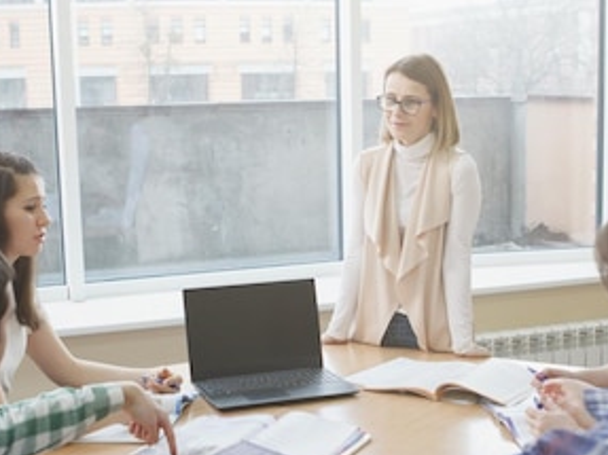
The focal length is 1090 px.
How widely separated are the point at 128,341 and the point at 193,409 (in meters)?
1.58

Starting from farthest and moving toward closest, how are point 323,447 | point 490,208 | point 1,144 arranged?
point 490,208 > point 1,144 > point 323,447

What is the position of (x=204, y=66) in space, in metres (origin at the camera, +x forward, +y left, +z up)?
(4.52, 0.41, 0.66)

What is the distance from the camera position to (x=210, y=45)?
4.52 m

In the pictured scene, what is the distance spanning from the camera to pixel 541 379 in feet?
8.22

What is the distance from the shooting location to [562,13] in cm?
505

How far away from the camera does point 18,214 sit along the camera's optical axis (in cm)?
260

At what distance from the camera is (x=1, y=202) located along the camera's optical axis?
2586 mm

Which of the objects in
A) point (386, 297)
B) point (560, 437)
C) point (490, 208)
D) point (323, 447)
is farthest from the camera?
point (490, 208)

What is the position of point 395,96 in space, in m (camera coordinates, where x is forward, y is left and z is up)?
(3.29, -0.28, 0.40)

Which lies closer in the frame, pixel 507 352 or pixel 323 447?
pixel 323 447

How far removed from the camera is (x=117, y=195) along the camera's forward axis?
4437 millimetres

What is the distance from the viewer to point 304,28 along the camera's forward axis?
467 centimetres

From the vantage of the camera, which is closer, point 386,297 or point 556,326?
point 386,297

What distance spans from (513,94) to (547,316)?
1.04m

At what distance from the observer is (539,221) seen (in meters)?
5.14

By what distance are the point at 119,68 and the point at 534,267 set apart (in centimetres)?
208

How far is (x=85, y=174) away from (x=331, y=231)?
3.64 feet

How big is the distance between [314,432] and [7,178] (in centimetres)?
96

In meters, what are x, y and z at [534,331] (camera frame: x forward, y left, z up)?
(4.60, -0.99, -0.44)

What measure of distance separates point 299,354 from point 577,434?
1.42 m

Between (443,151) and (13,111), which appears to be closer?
(443,151)

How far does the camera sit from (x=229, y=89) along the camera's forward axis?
4571mm
